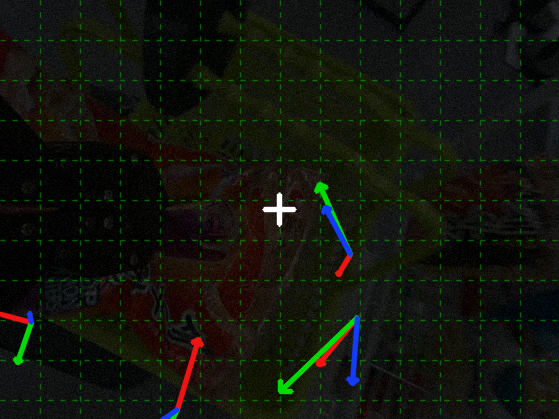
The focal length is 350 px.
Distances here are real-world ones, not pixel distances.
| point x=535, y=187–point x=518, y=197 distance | 2.5 centimetres |
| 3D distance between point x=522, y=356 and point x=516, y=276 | 10.8 centimetres |
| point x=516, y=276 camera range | 46.9 centimetres |
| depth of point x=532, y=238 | 41.6 centimetres |
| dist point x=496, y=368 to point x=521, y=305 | 9.7 centimetres |
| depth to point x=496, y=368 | 42.5 centimetres |
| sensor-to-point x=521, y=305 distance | 46.3 centimetres |
